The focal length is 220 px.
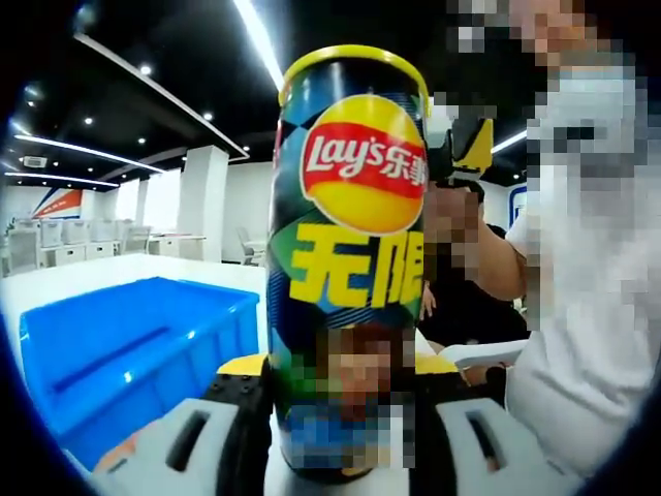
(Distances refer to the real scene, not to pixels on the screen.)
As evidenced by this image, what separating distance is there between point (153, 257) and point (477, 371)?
120.3 cm

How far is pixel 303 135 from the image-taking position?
6.0cm

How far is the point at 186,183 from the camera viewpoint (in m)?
3.438

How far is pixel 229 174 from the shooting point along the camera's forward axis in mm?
4505

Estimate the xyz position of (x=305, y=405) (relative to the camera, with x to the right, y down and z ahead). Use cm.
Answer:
(-1.2, 5.5, 6.4)

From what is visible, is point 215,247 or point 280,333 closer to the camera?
point 280,333

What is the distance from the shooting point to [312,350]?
0.063 m

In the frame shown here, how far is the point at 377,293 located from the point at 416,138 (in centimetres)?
5.1

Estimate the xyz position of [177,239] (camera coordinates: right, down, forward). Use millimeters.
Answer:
(-2243, -185, 2443)

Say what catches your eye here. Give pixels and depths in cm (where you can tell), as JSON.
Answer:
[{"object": "blue box", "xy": [124, 352]}, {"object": "tall chip can", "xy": [352, 259], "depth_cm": 5.9}, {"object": "white shirt", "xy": [590, 310]}]

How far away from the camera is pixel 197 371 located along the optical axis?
10.2 cm

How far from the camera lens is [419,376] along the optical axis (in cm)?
7.4

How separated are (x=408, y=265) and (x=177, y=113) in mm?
4120

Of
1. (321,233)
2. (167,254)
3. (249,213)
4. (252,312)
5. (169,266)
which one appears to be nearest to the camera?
(321,233)

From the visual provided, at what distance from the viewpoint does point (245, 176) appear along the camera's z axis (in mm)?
4487

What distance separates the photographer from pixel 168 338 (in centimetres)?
19.4

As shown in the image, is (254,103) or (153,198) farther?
(153,198)
